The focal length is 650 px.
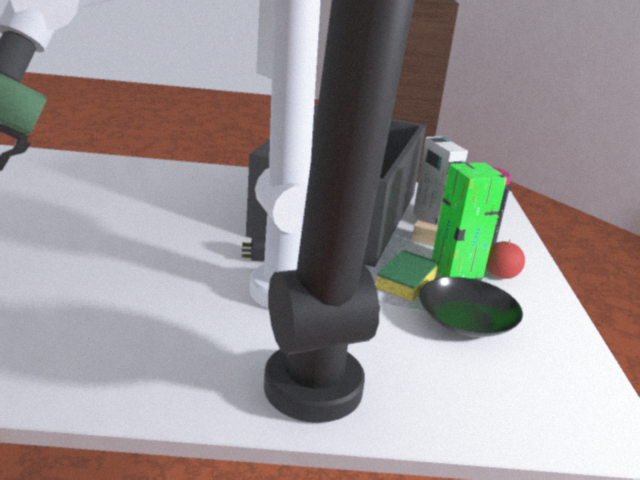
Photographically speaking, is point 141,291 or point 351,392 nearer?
point 351,392

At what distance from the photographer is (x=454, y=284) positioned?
44.36 inches

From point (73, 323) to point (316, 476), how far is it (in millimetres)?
1176

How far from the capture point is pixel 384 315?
3.502ft

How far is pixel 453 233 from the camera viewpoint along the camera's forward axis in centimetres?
114.3

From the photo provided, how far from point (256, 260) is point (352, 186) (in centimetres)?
51.4

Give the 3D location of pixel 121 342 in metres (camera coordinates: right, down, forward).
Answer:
(-0.287, 0.148, 0.942)

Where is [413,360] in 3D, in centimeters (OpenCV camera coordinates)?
(13.9, 17.9, 96.7)

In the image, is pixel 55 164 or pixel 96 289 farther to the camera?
pixel 55 164

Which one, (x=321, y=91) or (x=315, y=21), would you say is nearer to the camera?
(x=321, y=91)

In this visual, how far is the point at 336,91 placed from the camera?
25.28 inches

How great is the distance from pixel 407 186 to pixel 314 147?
716 mm

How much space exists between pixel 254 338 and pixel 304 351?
192 mm

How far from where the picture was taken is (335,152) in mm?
672

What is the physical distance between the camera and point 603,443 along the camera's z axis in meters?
0.85

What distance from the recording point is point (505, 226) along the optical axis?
4.670 feet

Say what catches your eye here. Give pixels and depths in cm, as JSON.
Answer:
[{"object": "bowl", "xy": [470, 306], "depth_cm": 110.4}, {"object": "plug", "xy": [255, 249], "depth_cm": 116.1}, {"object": "box", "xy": [435, 176], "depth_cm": 134.6}]

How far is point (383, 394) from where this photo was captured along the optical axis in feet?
2.93
